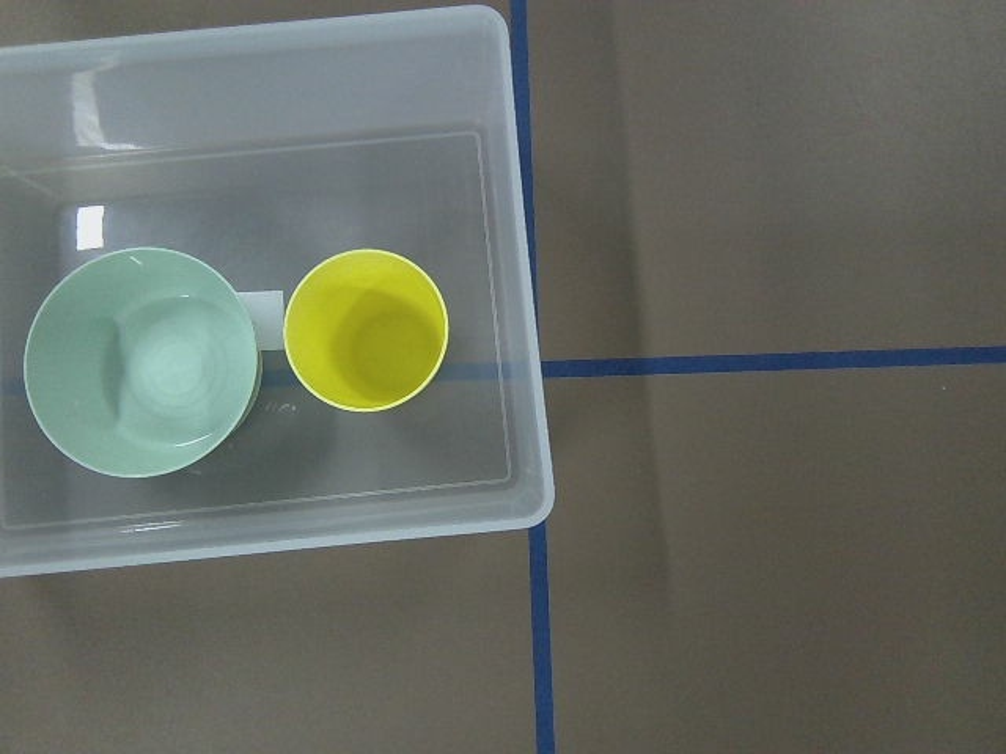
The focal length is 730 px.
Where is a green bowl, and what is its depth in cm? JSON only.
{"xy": [142, 352], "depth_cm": 41.9}
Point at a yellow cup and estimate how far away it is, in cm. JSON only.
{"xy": [365, 329], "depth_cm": 42.1}
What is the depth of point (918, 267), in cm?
43.1
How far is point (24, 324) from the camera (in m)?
0.42
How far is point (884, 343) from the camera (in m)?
0.43
